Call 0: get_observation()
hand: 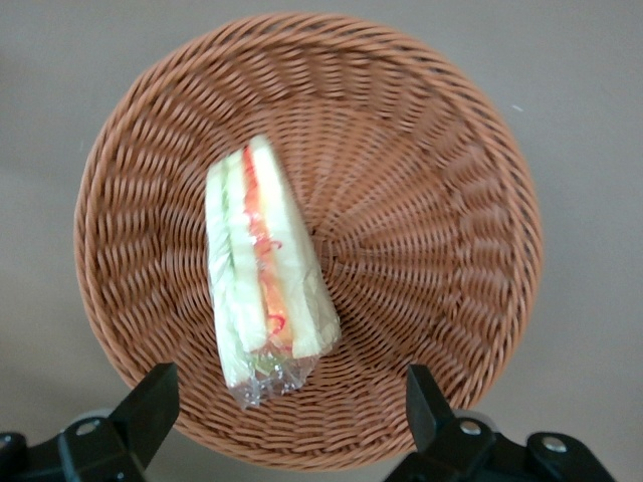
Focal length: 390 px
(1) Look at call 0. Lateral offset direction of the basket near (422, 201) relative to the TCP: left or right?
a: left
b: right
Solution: b: right
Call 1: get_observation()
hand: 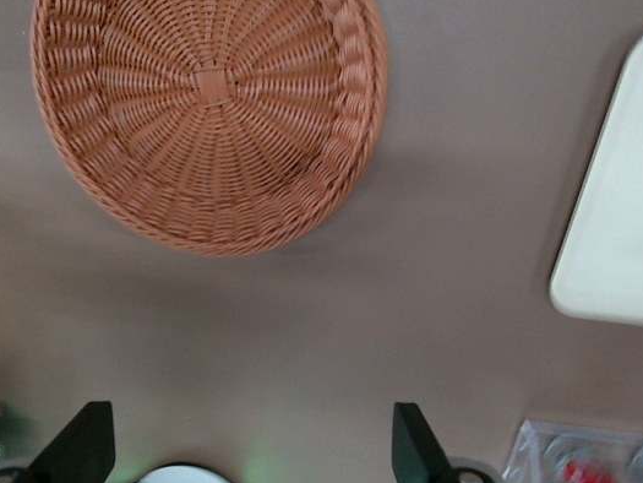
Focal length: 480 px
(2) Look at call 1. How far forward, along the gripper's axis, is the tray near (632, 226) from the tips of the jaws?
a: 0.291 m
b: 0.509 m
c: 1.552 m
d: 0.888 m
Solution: a: 0.291 m
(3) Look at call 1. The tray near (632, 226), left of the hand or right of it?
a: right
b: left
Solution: a: right
